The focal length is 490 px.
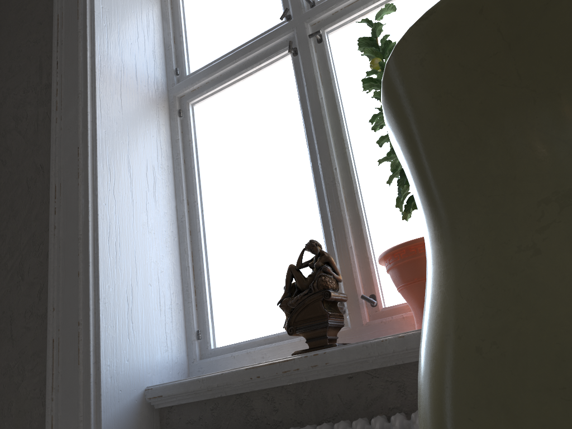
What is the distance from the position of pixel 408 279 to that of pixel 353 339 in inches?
13.8

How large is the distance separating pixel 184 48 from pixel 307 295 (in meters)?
1.39

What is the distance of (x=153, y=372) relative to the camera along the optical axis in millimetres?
1624

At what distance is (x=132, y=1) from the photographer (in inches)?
83.9

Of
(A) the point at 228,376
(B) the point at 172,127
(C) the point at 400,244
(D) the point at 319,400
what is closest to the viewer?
(C) the point at 400,244

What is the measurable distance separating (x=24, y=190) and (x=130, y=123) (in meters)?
0.48

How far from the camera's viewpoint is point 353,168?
5.38 ft

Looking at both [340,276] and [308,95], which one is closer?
[340,276]

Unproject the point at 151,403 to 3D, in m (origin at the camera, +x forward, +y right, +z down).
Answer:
(1.57, -0.49, 0.60)

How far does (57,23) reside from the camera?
6.49 feet

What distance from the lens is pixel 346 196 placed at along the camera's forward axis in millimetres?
1623

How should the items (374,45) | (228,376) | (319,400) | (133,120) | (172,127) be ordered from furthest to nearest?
(172,127), (133,120), (374,45), (228,376), (319,400)

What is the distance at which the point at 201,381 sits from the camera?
4.81 feet

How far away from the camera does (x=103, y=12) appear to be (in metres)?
1.95

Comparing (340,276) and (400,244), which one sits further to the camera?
(340,276)

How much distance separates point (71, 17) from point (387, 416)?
1.84 metres

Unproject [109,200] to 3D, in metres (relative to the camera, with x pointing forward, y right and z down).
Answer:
(1.68, -0.67, -0.05)

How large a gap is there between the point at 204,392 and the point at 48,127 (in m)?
1.19

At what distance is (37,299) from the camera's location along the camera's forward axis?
1695mm

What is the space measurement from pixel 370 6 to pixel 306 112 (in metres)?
0.43

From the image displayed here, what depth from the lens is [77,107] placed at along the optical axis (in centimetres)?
177

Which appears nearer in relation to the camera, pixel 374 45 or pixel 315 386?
pixel 315 386

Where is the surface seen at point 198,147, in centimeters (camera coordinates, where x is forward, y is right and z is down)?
(208, -46, -28)
